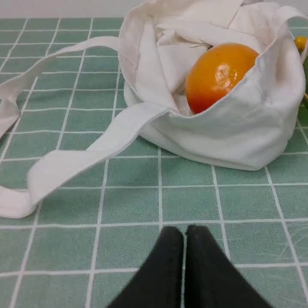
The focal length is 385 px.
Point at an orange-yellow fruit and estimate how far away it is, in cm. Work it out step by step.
Location: (218, 75)
Edge pixels: (188, 103), (242, 44)
Size in pixels = √((242 − 188)² + (103 − 44)²) = 80 px
Actual size ≈ 7.1 cm
Depth = focal length × actual size / size in pixels = 385 × 7.1 / 80 = 34.2 cm
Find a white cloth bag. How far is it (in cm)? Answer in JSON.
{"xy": [226, 115], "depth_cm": 27.8}
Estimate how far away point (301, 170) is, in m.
0.344
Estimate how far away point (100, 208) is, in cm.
30.7
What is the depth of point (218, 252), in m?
0.097
